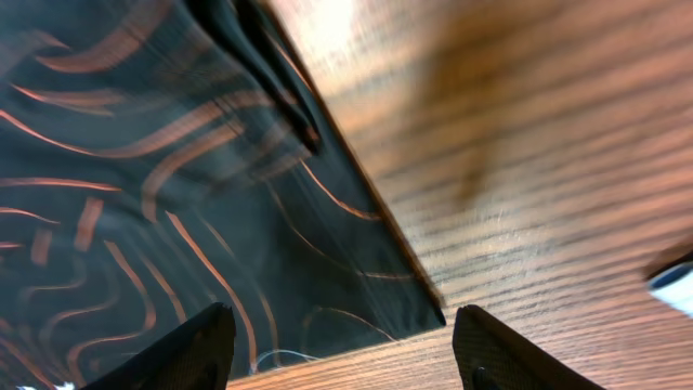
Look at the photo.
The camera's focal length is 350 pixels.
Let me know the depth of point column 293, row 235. 12.6 cm
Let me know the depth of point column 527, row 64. 8.9 cm
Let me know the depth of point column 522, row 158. 10.0 cm
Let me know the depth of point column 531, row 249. 11.2 cm
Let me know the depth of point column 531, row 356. 6.3 cm
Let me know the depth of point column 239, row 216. 12.7 cm
